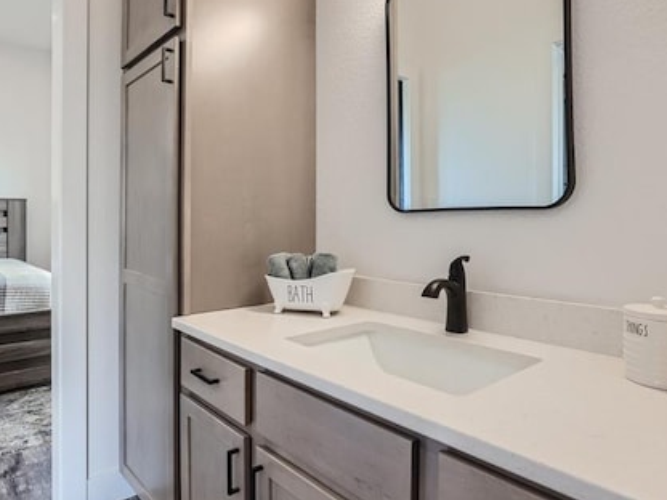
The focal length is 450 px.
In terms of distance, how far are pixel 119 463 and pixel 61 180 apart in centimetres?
115

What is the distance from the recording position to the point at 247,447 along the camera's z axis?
1060 millimetres

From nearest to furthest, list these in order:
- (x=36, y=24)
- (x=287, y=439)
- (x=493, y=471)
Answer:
(x=493, y=471) < (x=287, y=439) < (x=36, y=24)

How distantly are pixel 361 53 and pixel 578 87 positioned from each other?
0.70m

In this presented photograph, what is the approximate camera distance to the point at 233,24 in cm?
137

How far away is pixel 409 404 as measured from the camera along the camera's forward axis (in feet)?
2.42

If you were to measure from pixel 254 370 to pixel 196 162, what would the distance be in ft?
2.14

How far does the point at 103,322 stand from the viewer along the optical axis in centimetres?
171

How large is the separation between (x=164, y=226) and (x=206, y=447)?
0.66 meters

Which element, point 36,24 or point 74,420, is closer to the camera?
point 74,420

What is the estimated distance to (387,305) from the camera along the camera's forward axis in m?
1.45

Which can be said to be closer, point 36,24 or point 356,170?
point 356,170

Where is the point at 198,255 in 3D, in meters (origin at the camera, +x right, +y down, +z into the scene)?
(-0.42, 0.02, 1.33)

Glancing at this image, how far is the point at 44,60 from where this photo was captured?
169 inches

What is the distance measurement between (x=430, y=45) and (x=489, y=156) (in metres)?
0.39

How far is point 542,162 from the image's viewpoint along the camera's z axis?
3.73ft

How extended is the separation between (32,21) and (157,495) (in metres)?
4.21

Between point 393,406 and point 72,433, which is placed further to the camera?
point 72,433

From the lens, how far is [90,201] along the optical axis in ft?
5.40

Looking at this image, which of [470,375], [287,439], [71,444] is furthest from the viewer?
[71,444]

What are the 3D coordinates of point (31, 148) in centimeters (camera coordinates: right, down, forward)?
(-316, -106, 426)

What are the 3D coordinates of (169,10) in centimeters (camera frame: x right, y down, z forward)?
(-51, -75, 130)

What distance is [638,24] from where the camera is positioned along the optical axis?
0.98 m
